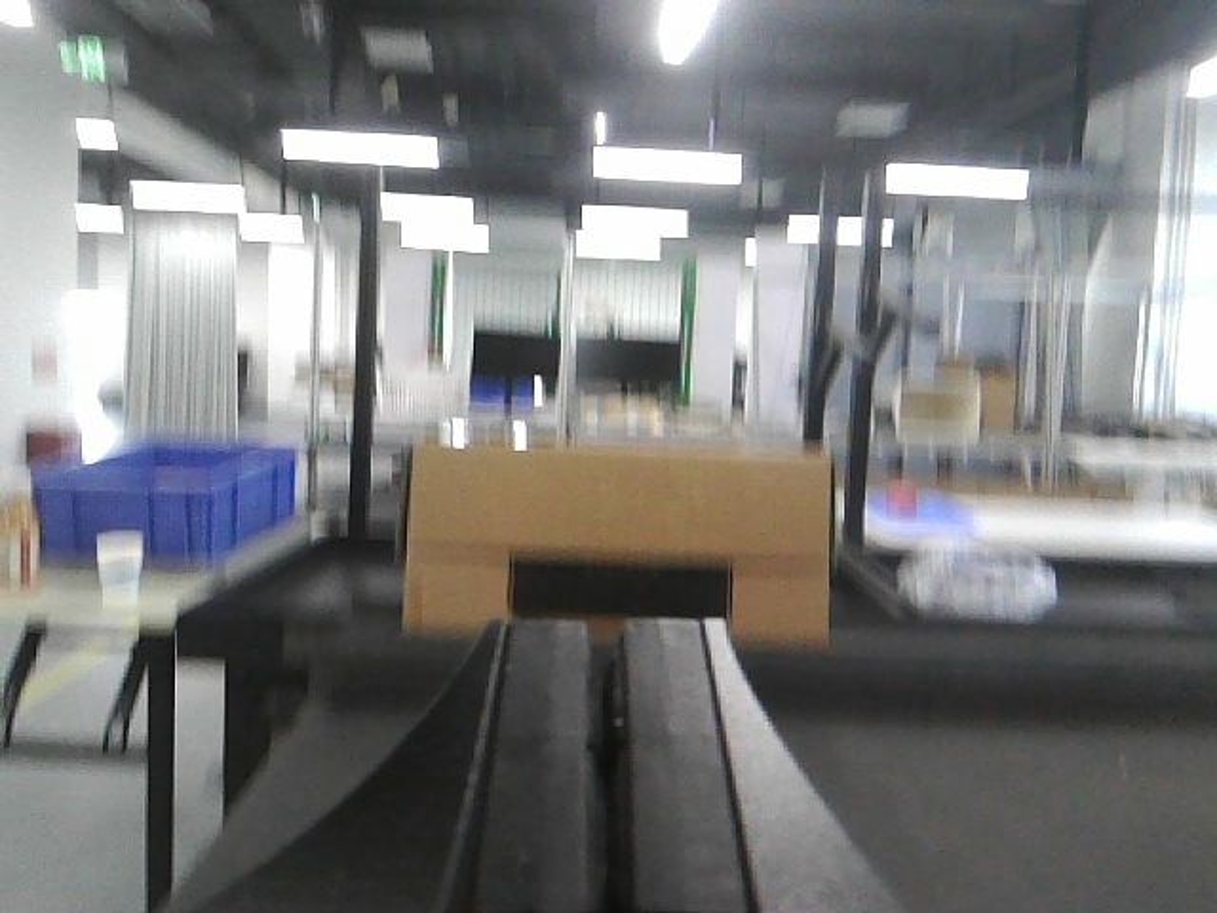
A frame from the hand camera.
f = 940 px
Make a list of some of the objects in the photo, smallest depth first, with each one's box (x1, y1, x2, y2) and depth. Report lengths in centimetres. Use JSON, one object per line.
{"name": "brown cardboard box", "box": [405, 447, 831, 645], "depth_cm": 102.6}
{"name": "clear plastic bag", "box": [898, 540, 1057, 622], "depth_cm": 120.0}
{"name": "white paper cup", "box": [97, 531, 145, 605], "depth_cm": 156.8}

